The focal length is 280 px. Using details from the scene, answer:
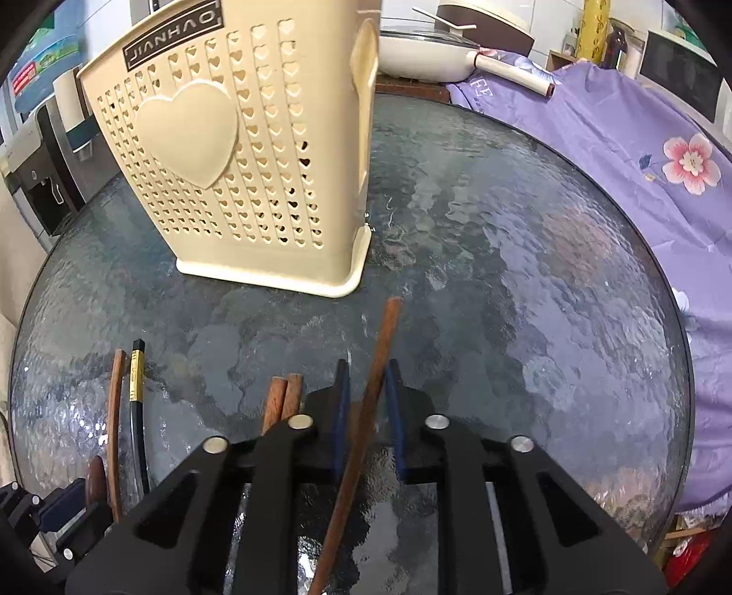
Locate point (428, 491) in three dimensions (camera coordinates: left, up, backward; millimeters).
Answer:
(-27, -86, -99)

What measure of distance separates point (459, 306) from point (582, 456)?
4.65 inches

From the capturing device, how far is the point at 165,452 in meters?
0.101

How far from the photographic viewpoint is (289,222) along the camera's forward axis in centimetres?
11.8

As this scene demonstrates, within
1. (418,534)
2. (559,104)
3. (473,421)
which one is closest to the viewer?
(418,534)

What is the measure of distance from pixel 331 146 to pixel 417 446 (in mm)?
98

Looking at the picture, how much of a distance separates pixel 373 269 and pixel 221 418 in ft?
0.395

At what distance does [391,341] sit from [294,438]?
0.264 ft

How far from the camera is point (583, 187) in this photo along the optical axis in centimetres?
26.0

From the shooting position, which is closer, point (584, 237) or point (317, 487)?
point (317, 487)

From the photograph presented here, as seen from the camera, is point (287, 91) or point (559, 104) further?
point (559, 104)

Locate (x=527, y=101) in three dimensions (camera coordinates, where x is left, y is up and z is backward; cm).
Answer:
(-33.6, 40.2, -40.9)

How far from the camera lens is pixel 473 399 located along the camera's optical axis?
0.124 meters

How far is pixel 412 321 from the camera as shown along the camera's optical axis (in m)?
0.150

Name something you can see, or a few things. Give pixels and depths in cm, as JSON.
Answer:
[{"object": "basket", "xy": [238, 151], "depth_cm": 8.9}, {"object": "chopstick", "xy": [366, 412], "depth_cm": 12.0}]

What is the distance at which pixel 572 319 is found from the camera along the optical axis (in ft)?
0.494

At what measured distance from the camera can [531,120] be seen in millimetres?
418

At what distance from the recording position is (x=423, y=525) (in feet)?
0.294
